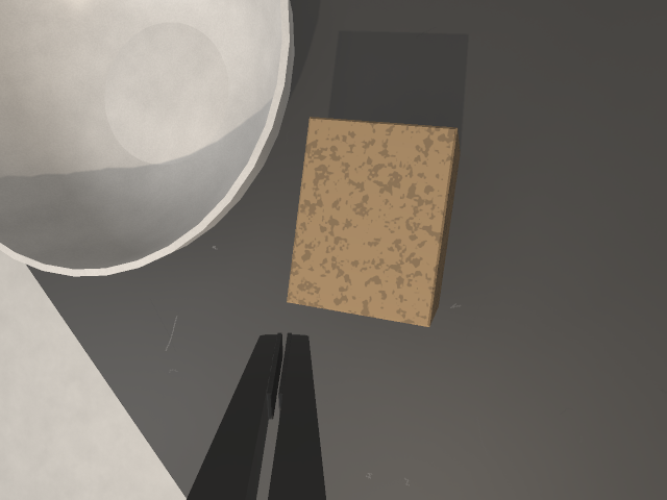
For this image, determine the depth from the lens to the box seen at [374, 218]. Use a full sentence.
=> In camera coordinates, the box seen at [374, 218] has a depth of 184 mm.
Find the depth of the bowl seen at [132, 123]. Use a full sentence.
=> In camera coordinates, the bowl seen at [132, 123] has a depth of 271 mm.
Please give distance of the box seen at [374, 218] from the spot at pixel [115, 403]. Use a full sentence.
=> The straight-line distance between the box seen at [374, 218] and the spot at pixel [115, 403] is 1192 mm.
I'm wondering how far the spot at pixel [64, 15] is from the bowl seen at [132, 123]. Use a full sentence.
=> The bowl seen at [132, 123] and the spot at pixel [64, 15] are 65 mm apart.
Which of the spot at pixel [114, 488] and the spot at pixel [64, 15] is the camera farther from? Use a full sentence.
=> Comparing the spot at pixel [114, 488] with the spot at pixel [64, 15], the object at greater depth is the spot at pixel [114, 488].
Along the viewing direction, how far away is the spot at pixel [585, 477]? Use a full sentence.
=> The distance between the lens and the spot at pixel [585, 477] is 221 mm.
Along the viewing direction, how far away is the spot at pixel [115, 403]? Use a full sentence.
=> Looking through the camera, the spot at pixel [115, 403] is about 1184 mm away.
